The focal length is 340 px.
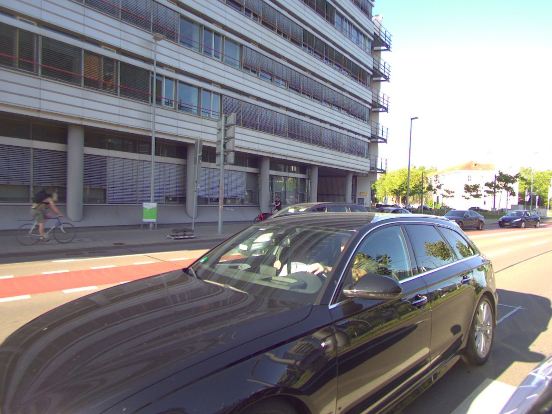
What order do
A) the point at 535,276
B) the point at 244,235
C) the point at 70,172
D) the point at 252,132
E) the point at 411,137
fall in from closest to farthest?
1. the point at 244,235
2. the point at 535,276
3. the point at 70,172
4. the point at 252,132
5. the point at 411,137

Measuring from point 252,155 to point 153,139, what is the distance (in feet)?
27.7

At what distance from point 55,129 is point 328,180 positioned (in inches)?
1150

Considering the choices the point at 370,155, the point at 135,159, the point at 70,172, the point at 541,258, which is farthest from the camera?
the point at 370,155

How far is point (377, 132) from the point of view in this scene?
125 ft

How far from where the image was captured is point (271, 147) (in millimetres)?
22659

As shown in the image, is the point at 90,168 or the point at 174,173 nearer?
the point at 90,168

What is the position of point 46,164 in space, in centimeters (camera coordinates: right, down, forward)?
(-949, -168, 1387)

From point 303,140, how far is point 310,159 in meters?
1.80

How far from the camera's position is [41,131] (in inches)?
544

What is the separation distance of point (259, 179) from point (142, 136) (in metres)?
9.20

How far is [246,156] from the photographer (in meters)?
22.8

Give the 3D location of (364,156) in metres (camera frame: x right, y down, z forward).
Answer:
(8.49, -4.61, 33.07)

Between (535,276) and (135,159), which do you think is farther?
(135,159)

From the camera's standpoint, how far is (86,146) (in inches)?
588

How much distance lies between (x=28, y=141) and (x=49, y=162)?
3.43 feet

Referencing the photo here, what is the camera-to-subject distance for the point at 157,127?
53.5 feet

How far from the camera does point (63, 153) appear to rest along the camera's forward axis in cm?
1436

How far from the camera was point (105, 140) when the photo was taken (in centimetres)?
1579

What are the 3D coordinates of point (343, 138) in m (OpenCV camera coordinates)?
(5.90, -5.73, 30.00)

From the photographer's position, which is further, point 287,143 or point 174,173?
point 287,143

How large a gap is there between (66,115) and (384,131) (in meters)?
30.9

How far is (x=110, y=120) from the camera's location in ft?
48.0
